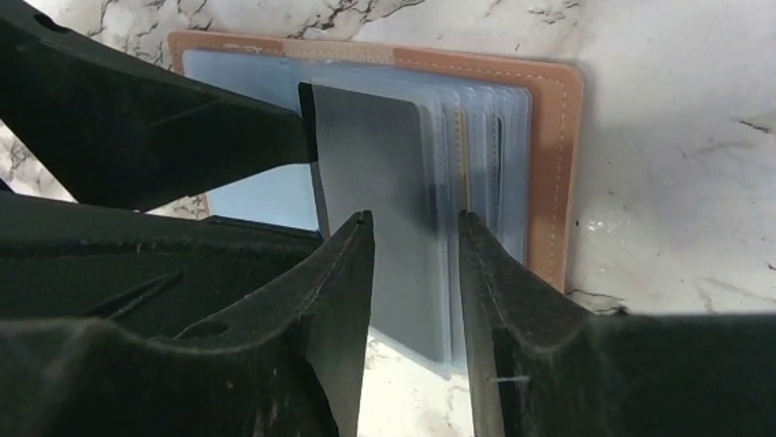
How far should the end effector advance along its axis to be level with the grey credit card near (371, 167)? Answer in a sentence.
Ignoring sideways offset, the grey credit card near (371, 167) is ahead of the fingertips along the tool axis by 1.8 cm.

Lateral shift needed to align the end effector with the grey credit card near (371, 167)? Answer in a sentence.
Relative to the jaws, the side-to-side position of the grey credit card near (371, 167) is 1.3 cm left.

